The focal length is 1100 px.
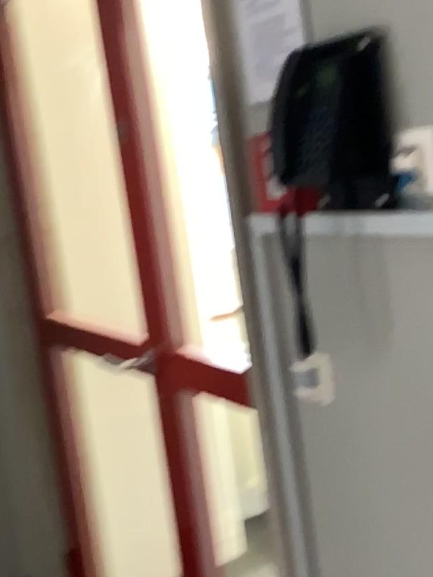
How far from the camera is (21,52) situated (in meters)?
3.77

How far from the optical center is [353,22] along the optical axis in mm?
1555

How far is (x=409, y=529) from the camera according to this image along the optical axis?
1.66 metres

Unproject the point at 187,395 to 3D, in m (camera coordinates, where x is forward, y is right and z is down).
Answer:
(2.58, -0.07, 0.25)

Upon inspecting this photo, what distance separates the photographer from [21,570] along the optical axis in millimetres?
4111

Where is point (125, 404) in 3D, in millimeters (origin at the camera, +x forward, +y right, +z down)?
(3813, -312, 401)

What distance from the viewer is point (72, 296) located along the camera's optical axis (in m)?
3.98

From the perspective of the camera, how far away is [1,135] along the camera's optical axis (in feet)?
10.9

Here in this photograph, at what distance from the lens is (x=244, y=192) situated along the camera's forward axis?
1.89m

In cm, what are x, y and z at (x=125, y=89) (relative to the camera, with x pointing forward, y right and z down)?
(252, -21, -45)

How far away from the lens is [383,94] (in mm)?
1519

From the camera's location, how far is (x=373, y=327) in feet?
5.41
